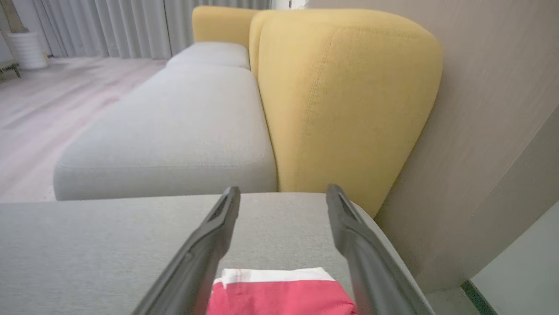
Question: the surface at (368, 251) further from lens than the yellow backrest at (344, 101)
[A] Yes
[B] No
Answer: [B]

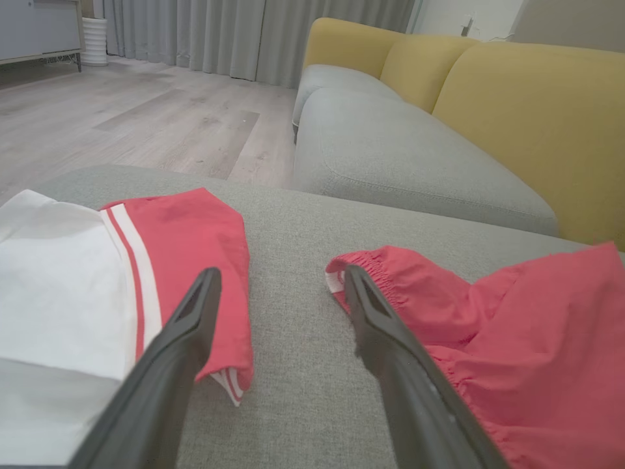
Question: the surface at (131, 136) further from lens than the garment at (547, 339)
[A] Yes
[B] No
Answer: [A]

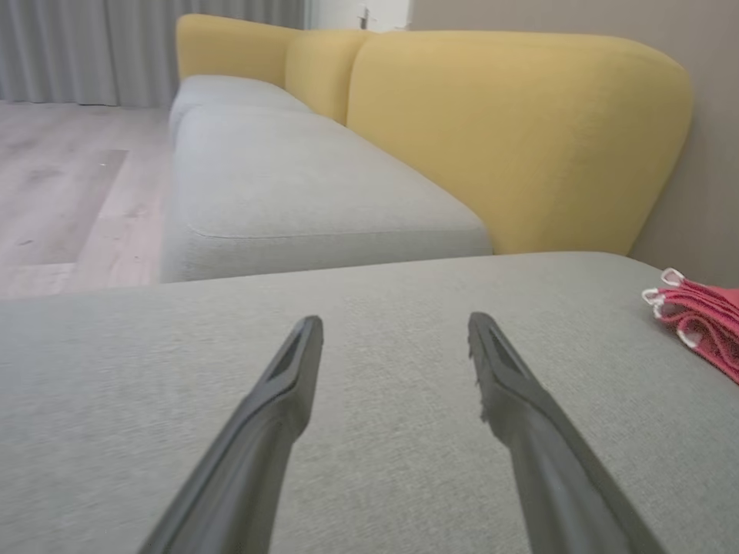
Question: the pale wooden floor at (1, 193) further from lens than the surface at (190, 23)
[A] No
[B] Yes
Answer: [A]

